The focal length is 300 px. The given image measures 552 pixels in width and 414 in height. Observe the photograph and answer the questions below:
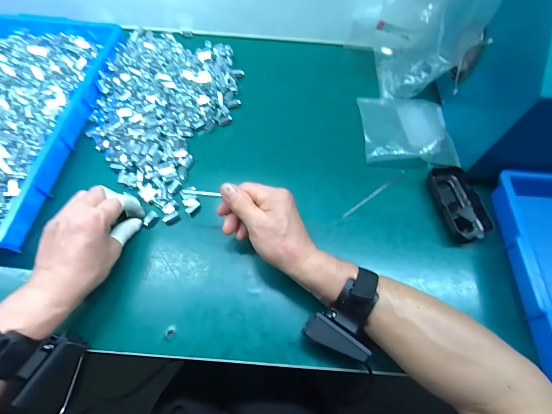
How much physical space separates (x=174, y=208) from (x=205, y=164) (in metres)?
0.086

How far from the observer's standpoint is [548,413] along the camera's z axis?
0.807 feet

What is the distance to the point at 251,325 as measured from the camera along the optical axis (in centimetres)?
35.6

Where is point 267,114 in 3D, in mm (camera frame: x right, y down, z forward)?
(-15, -158, 515)

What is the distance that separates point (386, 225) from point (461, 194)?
0.122m

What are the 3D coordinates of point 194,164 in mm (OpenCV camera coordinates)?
(-122, -64, 454)

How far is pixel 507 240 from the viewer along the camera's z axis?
15.67 inches

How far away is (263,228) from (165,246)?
154 millimetres

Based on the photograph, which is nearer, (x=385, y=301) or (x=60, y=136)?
(x=385, y=301)

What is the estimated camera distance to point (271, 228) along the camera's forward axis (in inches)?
12.75

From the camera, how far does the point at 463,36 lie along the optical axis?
43.6 cm

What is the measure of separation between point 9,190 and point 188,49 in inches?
14.63

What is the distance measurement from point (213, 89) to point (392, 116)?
302 mm

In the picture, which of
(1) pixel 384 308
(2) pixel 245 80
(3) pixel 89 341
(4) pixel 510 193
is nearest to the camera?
(1) pixel 384 308

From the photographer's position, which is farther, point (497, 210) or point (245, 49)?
point (245, 49)

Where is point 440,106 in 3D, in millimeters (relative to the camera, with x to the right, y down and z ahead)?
(277, -169, 503)

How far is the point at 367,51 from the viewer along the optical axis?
1.850 ft

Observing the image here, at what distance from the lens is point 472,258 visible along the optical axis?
16.11 inches

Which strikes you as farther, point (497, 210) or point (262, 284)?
point (497, 210)

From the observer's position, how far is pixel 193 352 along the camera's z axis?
0.340m

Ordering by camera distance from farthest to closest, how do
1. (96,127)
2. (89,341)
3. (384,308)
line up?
(96,127) > (89,341) > (384,308)

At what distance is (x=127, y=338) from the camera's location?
346 mm
